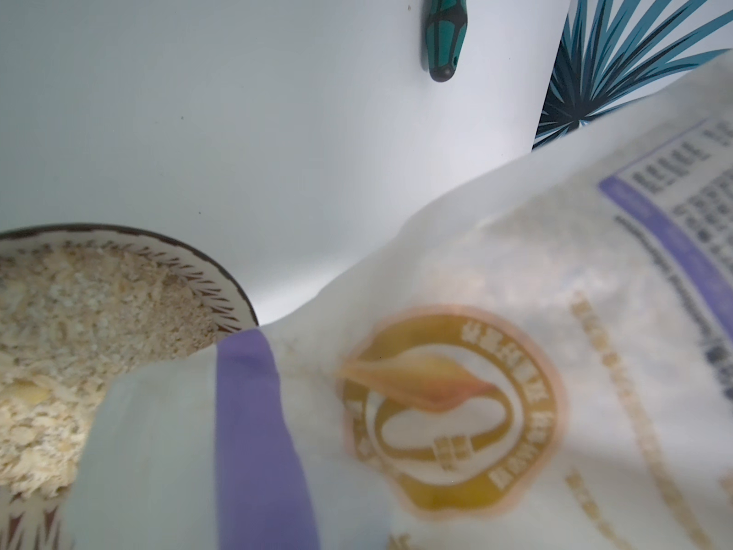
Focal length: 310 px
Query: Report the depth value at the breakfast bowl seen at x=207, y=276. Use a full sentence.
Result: The distance from the camera to the breakfast bowl seen at x=207, y=276 is 11.0 cm.
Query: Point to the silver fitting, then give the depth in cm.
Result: I'd need a view that shows the silver fitting, and this one doesn't.
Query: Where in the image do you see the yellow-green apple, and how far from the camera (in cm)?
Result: I don't see the yellow-green apple anywhere in the frame.
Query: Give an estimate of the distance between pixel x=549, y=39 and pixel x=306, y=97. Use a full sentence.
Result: From pixel x=549, y=39 to pixel x=306, y=97 it is 47.4 cm.
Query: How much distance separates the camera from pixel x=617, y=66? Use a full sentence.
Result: The range from the camera to pixel x=617, y=66 is 50.5 cm.
